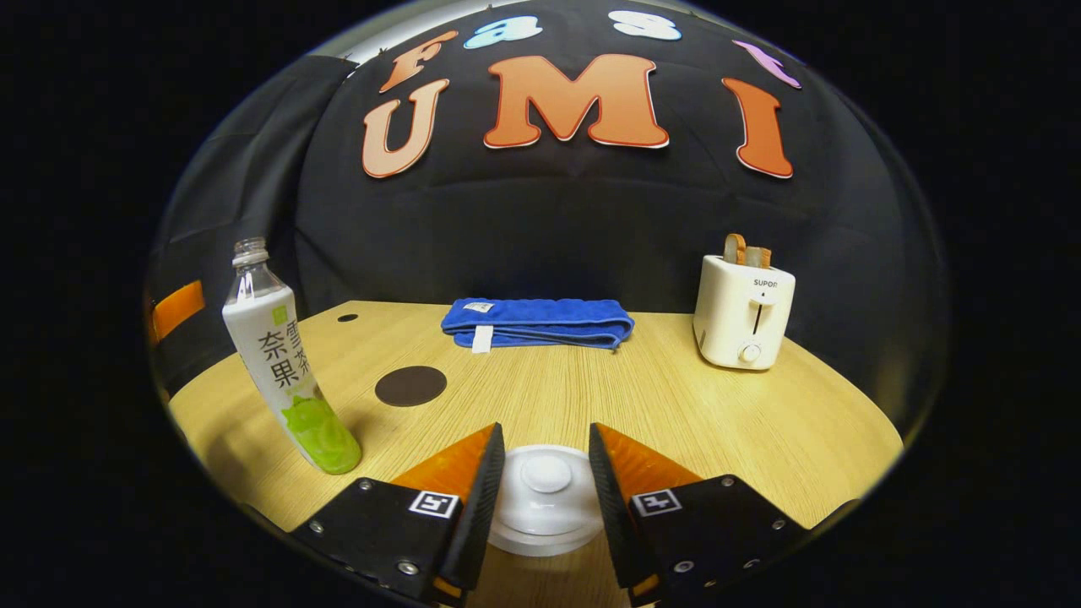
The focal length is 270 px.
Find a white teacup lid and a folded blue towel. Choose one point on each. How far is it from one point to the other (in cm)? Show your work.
White teacup lid: at (540, 507), depth ≈ 9.5 cm
Folded blue towel: at (536, 323), depth ≈ 45.9 cm
Difference in the image plane ≈ 8.1 cm
Depth difference = 45.9 − 9.5 = 36.4 cm
Distance = √(difference in the image plane² + depth difference²) = √(8.1² + 36.4²) = 37.3 cm
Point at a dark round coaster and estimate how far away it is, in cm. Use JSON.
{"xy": [410, 385], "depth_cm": 30.5}
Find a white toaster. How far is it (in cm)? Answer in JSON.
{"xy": [743, 312], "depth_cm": 28.8}
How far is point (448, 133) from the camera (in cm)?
46.4
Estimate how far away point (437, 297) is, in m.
0.65
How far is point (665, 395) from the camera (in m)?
0.28
